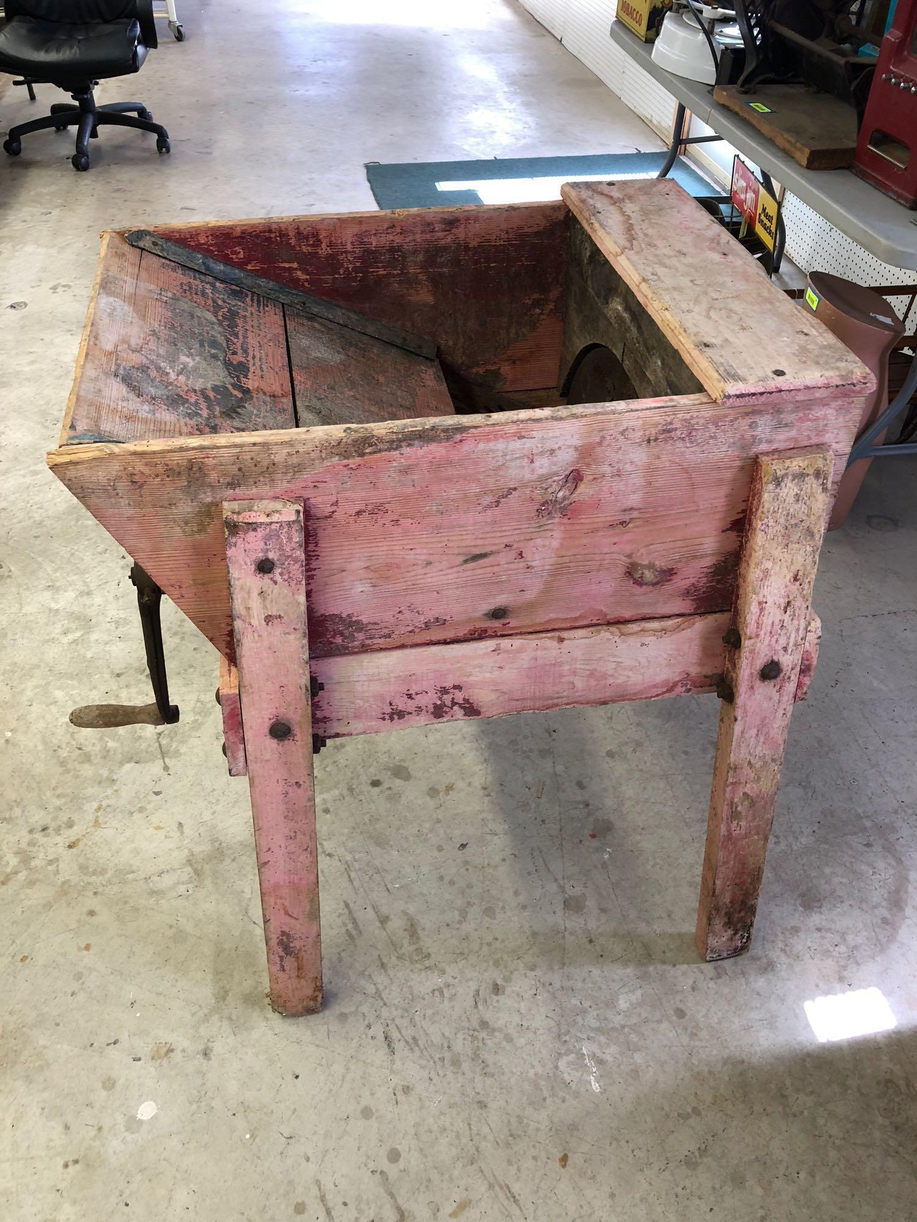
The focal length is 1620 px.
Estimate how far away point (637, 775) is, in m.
2.22
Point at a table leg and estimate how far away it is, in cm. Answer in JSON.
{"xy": [277, 735], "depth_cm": 175.2}
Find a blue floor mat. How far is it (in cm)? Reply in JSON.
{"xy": [512, 177], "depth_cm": 414.3}
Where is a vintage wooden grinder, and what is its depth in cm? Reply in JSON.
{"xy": [464, 504], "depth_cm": 169.5}
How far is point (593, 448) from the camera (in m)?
1.68
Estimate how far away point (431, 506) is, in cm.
168.9
